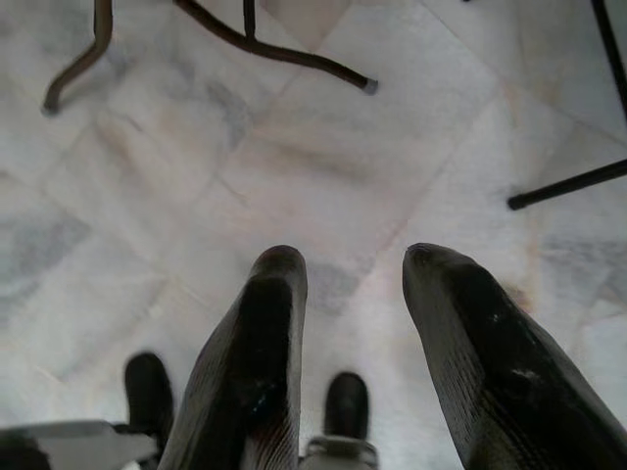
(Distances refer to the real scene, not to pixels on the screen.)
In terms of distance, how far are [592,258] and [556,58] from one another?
0.412 metres

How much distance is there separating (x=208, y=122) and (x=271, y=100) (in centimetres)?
12.8

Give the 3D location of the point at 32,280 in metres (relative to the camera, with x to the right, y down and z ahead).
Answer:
(-0.507, 0.087, 0.711)

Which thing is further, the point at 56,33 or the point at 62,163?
the point at 56,33

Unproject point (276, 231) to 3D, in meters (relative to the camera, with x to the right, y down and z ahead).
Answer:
(-0.064, -0.001, 0.695)

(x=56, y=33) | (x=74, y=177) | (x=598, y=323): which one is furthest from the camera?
(x=56, y=33)

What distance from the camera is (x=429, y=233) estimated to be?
67.8cm

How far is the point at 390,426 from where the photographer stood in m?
0.620

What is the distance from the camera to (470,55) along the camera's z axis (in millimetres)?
757

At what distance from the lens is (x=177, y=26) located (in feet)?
2.668

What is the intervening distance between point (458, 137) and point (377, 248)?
0.826 feet

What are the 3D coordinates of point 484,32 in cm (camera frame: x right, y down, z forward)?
(33.9, -39.6, 77.6)

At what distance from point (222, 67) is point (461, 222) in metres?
0.540

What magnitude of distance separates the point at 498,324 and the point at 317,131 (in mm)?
690

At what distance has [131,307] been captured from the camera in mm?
686

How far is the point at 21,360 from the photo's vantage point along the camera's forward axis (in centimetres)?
68.5

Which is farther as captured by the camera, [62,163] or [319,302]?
[62,163]

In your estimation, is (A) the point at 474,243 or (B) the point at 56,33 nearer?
(A) the point at 474,243

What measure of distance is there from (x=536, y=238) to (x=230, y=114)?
59.0cm

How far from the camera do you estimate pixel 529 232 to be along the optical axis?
0.669 meters

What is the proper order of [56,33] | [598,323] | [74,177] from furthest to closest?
[56,33] → [74,177] → [598,323]

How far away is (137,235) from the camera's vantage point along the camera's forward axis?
0.712 meters

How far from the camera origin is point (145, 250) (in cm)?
70.5
